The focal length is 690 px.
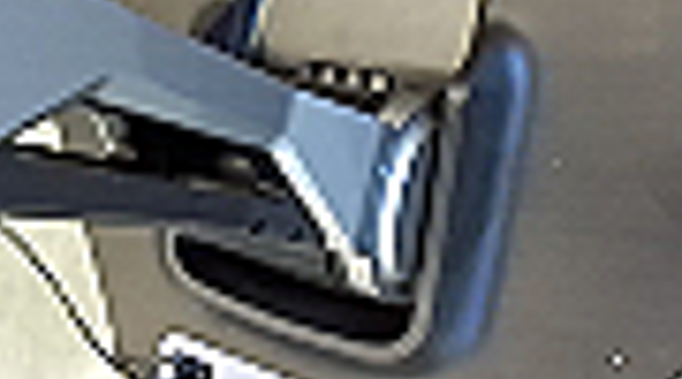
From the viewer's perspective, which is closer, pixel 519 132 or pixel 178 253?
pixel 519 132

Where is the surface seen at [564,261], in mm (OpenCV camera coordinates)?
(126, 40, 404)

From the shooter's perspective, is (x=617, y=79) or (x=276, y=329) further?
(x=276, y=329)

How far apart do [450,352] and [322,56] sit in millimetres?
225

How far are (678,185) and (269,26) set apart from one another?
0.299 metres

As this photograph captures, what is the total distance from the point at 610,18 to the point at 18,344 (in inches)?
42.27

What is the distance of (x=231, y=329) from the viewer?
1.715 feet

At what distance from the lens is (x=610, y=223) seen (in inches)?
15.52

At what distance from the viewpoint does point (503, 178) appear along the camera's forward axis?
15.81 inches

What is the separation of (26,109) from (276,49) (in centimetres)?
35.0

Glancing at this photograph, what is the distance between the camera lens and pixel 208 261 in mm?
511

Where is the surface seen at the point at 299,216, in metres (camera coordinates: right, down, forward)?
(-0.023, 0.014, 0.376)

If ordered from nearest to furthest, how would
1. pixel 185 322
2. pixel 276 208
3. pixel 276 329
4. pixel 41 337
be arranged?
1. pixel 276 208
2. pixel 276 329
3. pixel 185 322
4. pixel 41 337

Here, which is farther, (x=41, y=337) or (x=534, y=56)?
(x=41, y=337)

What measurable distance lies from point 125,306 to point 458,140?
0.329 m

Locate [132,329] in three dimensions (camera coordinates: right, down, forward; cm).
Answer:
(-17.4, 11.7, 56.8)

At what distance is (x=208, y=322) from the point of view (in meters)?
0.533

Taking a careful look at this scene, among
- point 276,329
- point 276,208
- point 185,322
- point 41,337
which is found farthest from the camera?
point 41,337

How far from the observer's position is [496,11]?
41.2 cm

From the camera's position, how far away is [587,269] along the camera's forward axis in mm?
400

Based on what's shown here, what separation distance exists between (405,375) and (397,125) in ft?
0.552

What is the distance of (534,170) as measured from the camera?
406mm

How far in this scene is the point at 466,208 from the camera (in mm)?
403
